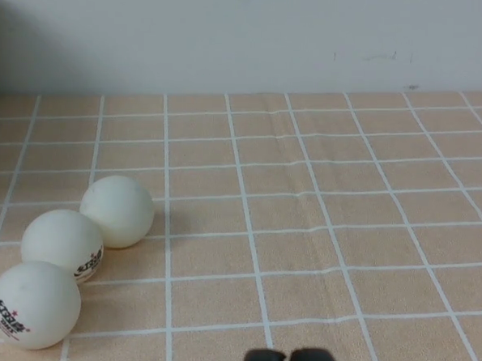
- To pick up the white ball @ <116, 205>, how wide is it across? (in m) Just the number.
= 0.03
- Please tell me the depth of the white ball @ <116, 205> as seen from the camera. (in m) Just the number.
= 0.39
